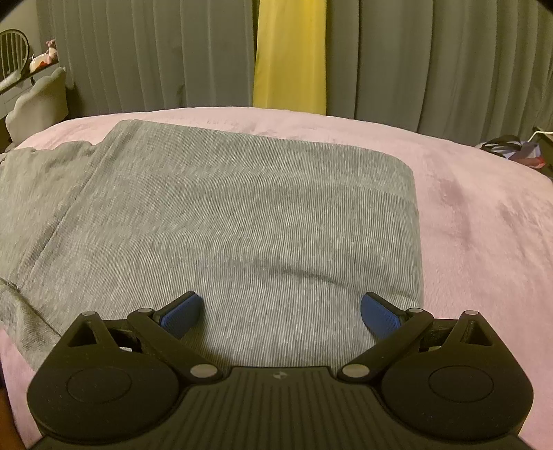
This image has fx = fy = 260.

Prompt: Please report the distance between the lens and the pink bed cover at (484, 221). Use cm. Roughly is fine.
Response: Approximately 22 centimeters

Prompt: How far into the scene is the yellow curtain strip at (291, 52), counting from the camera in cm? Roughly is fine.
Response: Approximately 81 centimeters

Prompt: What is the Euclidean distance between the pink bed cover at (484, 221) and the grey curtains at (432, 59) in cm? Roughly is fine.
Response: Approximately 89 centimeters

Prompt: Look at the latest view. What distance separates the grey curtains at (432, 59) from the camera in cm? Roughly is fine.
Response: Approximately 69 centimeters

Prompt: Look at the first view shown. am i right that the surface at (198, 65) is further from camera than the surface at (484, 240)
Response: Yep

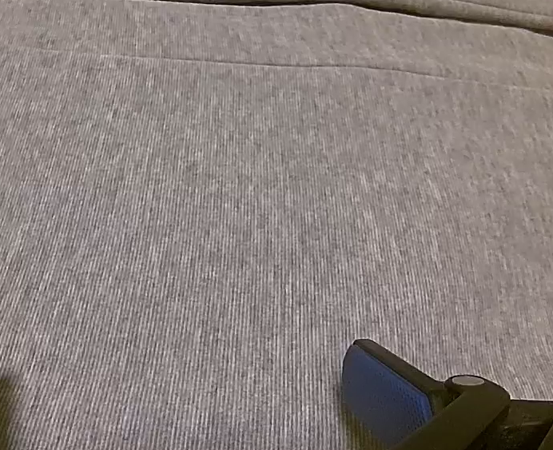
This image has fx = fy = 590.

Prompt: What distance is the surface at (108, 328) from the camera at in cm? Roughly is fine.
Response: Approximately 18 centimeters

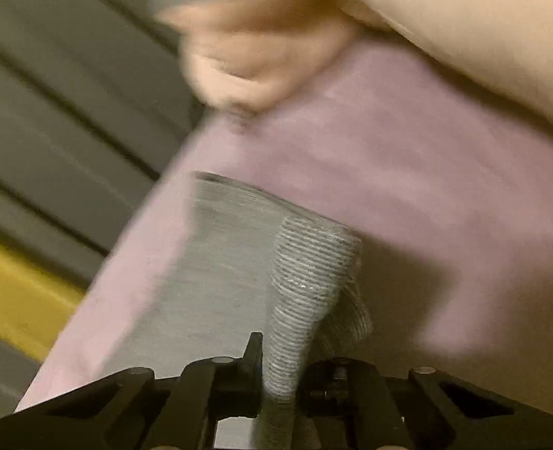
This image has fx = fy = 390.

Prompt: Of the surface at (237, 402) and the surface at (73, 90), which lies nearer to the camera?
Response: The surface at (237, 402)

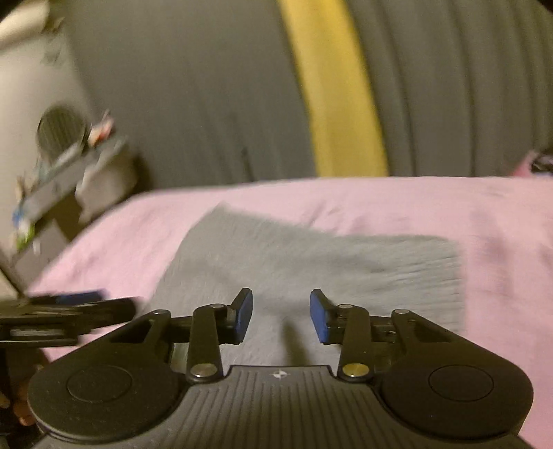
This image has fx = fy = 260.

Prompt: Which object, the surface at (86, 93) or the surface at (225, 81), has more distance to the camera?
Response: The surface at (86, 93)

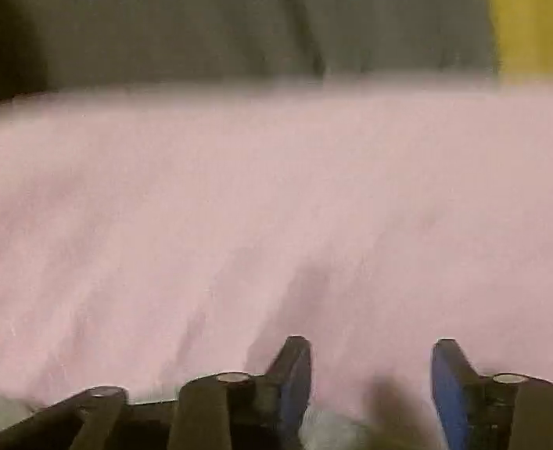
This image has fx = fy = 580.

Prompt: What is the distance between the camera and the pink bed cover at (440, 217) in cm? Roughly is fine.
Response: Approximately 27 centimeters

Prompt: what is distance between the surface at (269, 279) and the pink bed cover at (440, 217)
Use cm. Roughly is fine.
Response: Approximately 9 centimeters

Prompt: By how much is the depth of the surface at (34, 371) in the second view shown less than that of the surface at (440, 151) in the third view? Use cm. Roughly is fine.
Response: 7 centimeters

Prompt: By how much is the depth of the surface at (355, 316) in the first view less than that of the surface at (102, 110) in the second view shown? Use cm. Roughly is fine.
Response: 9 centimeters

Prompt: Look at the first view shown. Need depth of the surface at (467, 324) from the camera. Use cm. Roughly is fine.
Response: Approximately 7 centimeters

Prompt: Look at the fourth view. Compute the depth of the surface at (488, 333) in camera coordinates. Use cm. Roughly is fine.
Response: Approximately 17 centimeters

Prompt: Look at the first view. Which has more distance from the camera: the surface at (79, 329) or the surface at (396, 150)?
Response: The surface at (396, 150)

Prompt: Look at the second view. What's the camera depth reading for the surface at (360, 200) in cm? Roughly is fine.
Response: Approximately 24 centimeters

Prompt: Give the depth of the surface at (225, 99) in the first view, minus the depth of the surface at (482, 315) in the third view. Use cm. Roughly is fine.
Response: 86 centimeters

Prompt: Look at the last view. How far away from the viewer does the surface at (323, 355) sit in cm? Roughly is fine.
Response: Approximately 24 centimeters

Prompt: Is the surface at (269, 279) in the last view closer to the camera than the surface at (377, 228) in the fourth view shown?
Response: Yep

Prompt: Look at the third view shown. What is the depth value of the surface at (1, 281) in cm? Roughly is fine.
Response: Approximately 93 centimeters

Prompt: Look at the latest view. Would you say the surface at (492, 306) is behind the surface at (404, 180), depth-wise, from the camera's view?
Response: Nope

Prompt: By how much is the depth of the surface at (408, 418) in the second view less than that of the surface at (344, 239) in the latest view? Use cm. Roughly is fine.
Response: 17 centimeters

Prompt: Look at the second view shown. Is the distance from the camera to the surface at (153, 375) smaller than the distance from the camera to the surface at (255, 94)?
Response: Yep

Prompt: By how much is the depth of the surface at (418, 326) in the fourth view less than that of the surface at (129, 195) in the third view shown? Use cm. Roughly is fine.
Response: 104 centimeters

